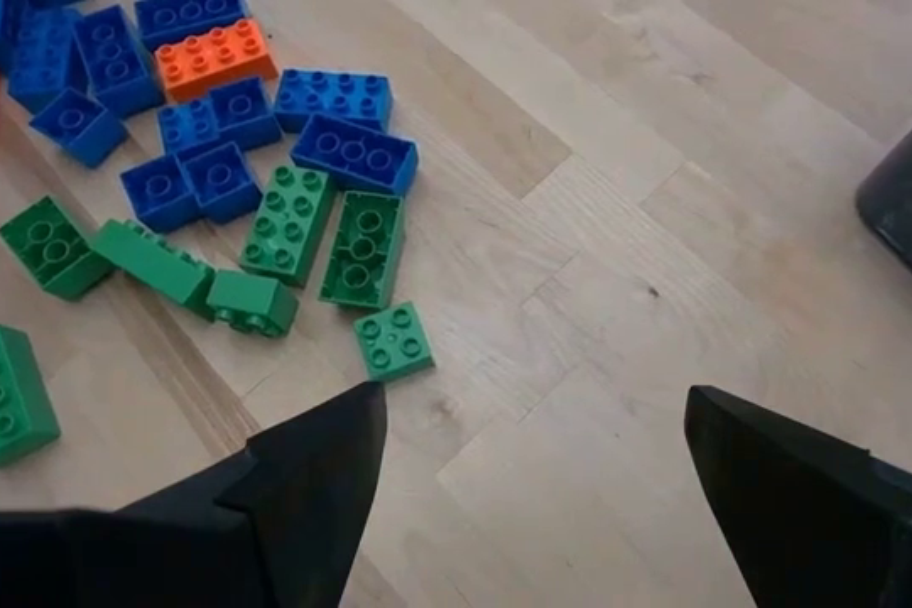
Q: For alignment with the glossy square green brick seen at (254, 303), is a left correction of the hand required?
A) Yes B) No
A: A
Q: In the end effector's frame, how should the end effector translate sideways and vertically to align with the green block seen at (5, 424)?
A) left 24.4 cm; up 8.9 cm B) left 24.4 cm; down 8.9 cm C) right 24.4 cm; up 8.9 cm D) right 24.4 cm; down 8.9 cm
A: B
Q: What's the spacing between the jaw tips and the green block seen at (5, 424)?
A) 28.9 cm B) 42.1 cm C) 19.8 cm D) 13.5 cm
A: A
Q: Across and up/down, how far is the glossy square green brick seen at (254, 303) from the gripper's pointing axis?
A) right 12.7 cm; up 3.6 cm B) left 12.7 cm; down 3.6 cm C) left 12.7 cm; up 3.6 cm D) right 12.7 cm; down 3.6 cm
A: B
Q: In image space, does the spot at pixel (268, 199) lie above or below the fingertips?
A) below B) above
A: B
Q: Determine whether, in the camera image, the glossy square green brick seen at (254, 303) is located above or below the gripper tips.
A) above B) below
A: A
